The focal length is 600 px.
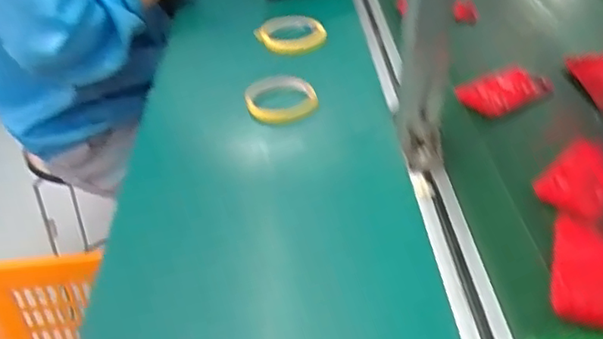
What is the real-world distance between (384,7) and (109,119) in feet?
1.709

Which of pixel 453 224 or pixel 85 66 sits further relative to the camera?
pixel 85 66

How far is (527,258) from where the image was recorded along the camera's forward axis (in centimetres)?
56.5

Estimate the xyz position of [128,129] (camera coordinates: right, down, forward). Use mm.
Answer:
(-296, -68, 1024)

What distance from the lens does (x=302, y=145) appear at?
121.9cm

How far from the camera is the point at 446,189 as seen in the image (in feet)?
1.963

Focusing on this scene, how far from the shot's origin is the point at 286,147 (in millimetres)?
1204

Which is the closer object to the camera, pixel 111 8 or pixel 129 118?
pixel 111 8

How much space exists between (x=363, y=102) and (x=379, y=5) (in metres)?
0.224

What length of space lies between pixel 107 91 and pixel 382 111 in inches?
21.06

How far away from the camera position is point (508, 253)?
57.6 centimetres

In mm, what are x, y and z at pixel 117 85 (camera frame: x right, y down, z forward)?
(-301, -139, 983)

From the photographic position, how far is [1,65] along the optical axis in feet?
2.987

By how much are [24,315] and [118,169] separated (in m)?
0.306

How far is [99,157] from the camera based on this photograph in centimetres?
103.6

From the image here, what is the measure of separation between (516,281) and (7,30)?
2.413 feet

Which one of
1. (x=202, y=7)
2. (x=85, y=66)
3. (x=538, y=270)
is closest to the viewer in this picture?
(x=538, y=270)

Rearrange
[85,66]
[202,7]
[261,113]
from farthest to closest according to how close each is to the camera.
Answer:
[202,7]
[85,66]
[261,113]

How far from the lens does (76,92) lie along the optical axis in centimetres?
95.6

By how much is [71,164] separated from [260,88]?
43.9 centimetres

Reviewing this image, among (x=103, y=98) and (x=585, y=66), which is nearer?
(x=585, y=66)

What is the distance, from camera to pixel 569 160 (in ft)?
2.019

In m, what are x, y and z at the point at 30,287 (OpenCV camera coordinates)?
(-0.463, 0.201, 1.025)
